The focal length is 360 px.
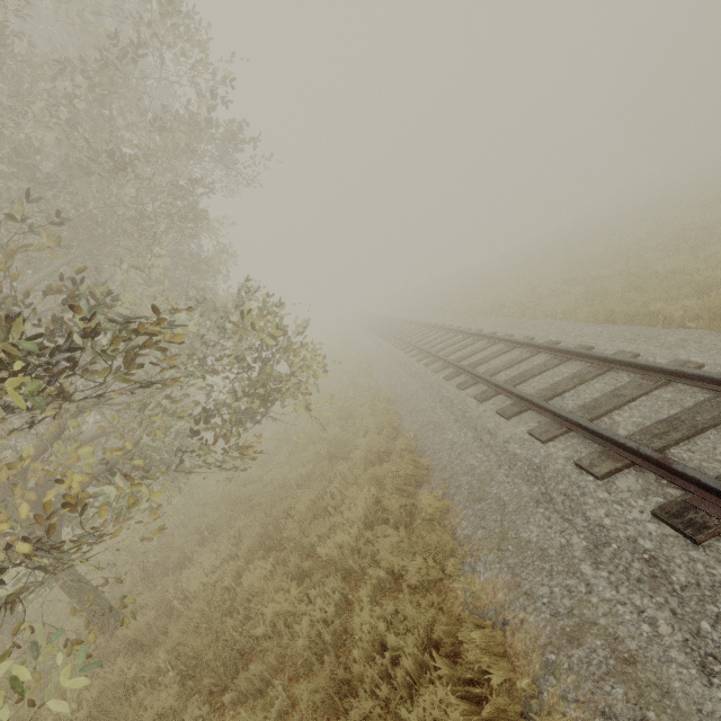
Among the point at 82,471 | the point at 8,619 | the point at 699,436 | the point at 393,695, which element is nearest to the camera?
the point at 393,695

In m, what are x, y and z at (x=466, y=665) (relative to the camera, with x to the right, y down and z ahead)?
(0.92, 2.65, 3.13)

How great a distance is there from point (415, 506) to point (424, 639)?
7.77 feet

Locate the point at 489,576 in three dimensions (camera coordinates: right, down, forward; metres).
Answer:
(1.36, 2.28, 3.81)

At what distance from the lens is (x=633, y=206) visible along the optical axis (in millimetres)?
28328

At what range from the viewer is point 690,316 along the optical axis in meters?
7.26

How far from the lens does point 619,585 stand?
304 centimetres

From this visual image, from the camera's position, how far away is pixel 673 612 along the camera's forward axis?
2.67 m

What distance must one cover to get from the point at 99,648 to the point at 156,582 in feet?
6.78

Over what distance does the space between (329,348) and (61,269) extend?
2540 cm

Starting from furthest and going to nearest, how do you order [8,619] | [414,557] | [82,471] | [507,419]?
[8,619], [82,471], [507,419], [414,557]

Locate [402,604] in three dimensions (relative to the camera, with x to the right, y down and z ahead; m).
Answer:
(0.49, 2.83, 4.18)

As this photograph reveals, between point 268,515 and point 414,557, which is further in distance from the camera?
point 268,515

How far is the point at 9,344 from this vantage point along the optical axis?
2322 millimetres

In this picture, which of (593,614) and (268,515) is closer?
(593,614)

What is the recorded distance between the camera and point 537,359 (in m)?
7.94

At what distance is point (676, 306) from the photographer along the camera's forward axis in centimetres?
776

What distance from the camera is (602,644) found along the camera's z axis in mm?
2705

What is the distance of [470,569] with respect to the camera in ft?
13.5

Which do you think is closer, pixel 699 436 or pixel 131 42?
pixel 699 436

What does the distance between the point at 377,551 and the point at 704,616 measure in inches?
146
